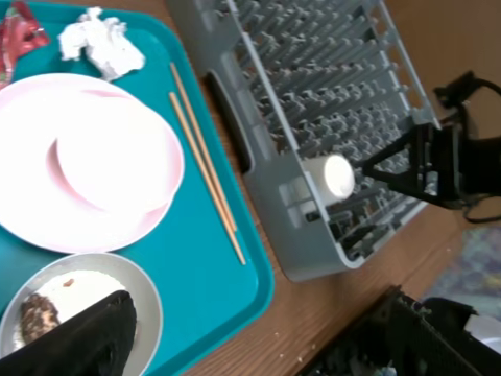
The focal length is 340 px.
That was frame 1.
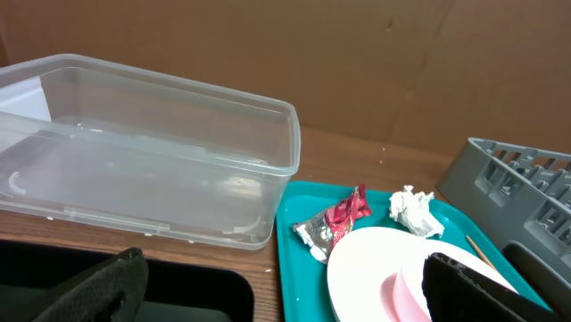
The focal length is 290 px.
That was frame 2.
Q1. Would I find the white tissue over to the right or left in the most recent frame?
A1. right

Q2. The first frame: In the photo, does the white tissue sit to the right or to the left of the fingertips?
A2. left

